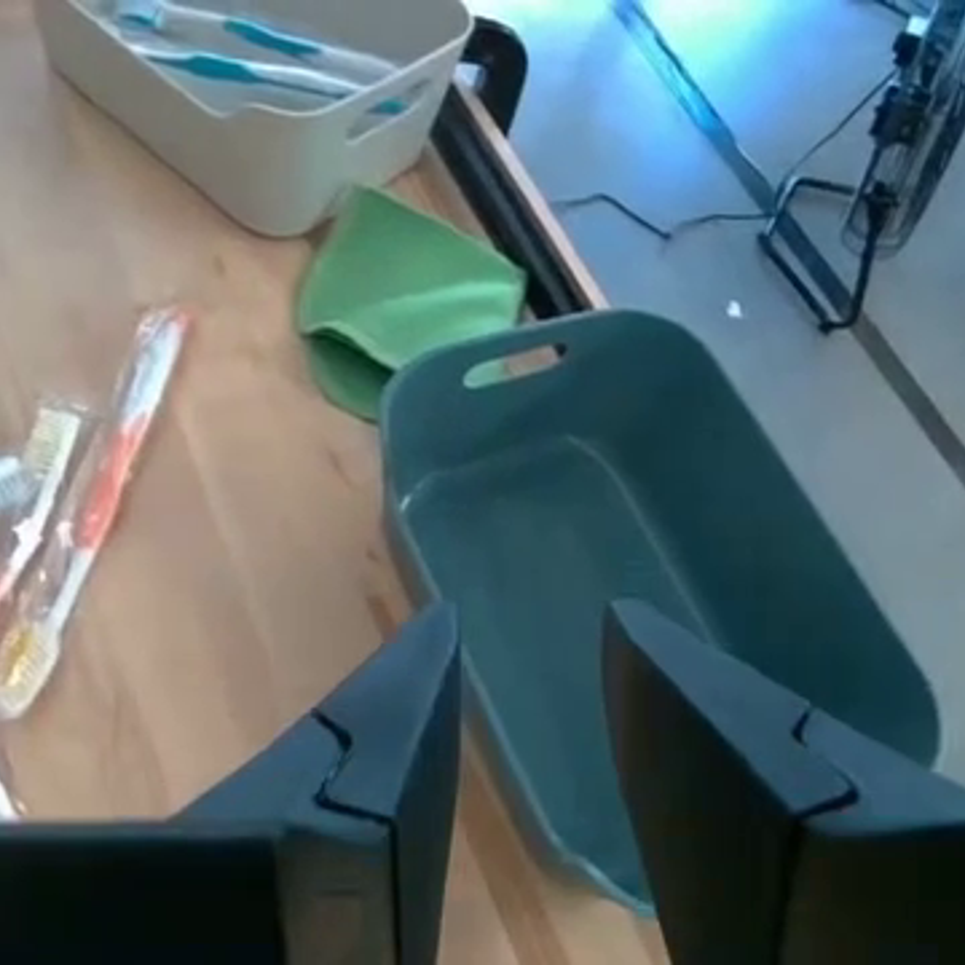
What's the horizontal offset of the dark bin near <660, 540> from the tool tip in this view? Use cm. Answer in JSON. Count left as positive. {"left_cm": -7.8}
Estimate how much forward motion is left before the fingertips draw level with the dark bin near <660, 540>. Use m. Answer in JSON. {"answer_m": 0.257}
